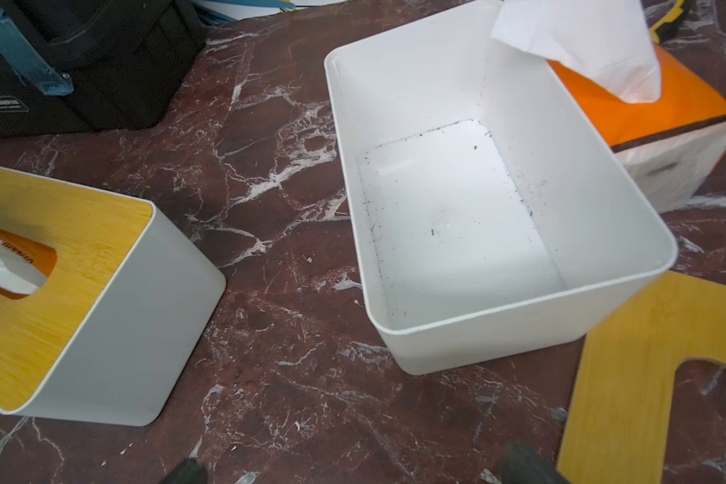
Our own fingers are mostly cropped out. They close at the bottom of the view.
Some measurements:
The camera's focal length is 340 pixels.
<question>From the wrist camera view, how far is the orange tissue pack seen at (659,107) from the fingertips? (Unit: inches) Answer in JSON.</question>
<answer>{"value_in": 9.0}</answer>
